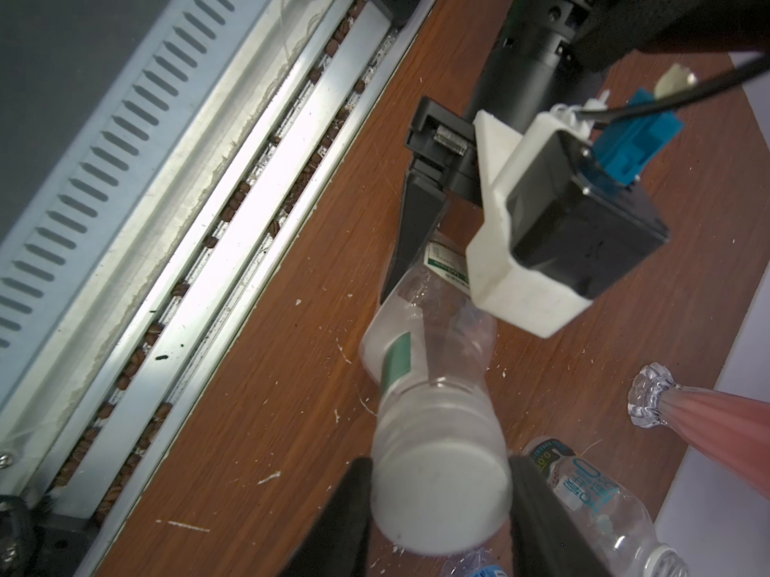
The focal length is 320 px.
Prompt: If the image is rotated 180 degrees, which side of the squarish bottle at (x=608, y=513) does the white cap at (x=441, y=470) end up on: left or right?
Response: Right

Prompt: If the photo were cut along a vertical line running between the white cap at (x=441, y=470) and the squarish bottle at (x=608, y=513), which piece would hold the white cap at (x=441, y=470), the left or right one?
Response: Left

